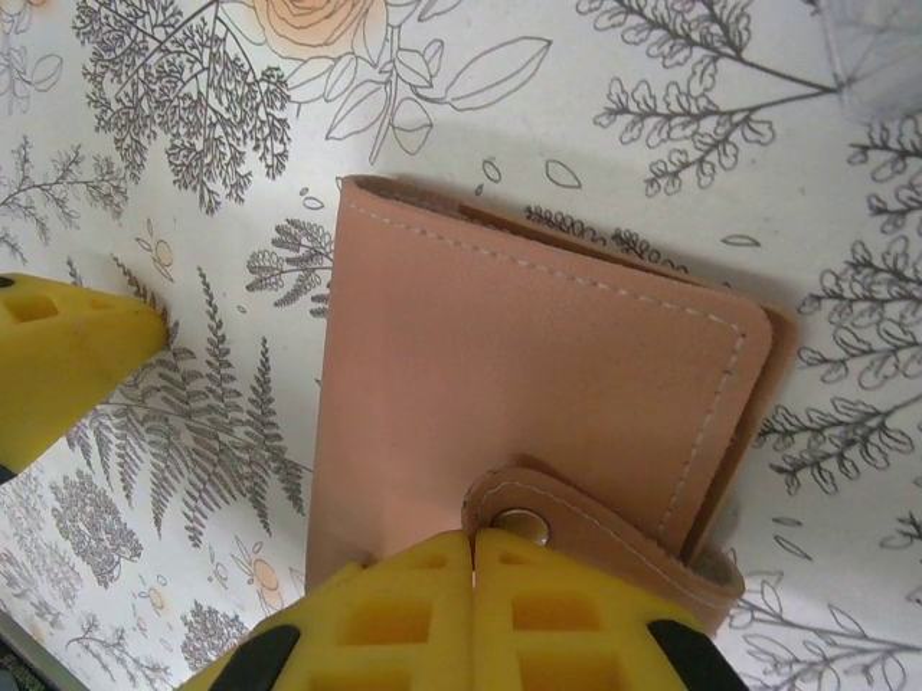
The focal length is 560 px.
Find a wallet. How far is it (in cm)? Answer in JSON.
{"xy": [516, 366], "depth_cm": 8.9}
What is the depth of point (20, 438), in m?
0.16
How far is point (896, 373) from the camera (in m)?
0.07
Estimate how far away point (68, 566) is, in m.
0.26
